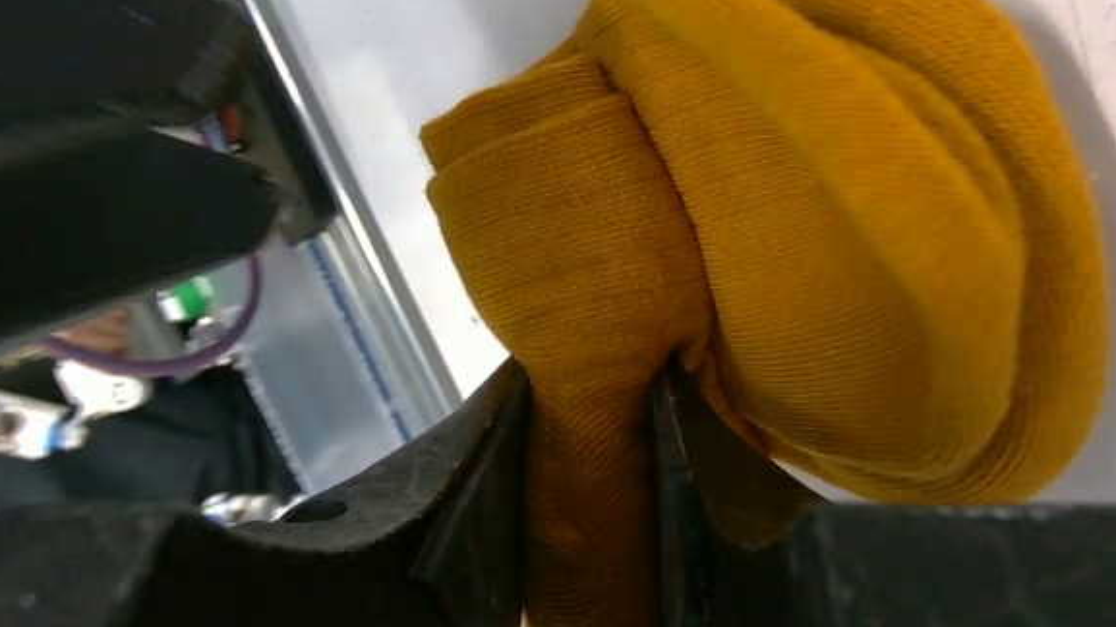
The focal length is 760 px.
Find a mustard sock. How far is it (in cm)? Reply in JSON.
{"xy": [861, 237], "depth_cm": 9.7}
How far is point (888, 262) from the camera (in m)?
0.092
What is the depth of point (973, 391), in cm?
9.0
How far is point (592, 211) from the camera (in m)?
0.122
